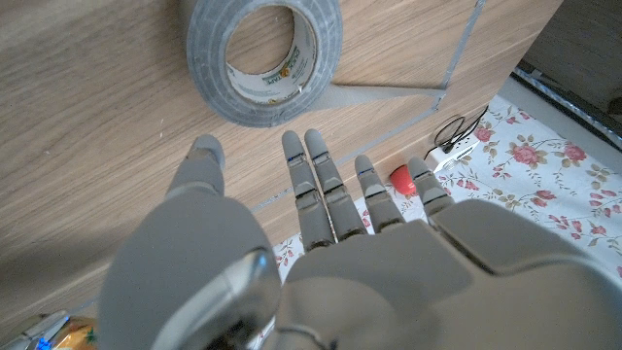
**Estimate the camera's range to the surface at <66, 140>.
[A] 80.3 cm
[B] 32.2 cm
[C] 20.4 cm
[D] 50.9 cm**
[C] 20.4 cm

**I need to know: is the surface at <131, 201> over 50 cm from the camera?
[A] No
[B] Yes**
[A] No

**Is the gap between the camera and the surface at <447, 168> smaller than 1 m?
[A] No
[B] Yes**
[B] Yes

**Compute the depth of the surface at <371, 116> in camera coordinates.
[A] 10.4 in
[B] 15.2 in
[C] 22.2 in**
[B] 15.2 in

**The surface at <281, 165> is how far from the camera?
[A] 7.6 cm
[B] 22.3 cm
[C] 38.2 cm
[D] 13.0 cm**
[C] 38.2 cm

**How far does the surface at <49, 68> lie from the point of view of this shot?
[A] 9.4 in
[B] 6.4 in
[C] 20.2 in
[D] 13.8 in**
[B] 6.4 in

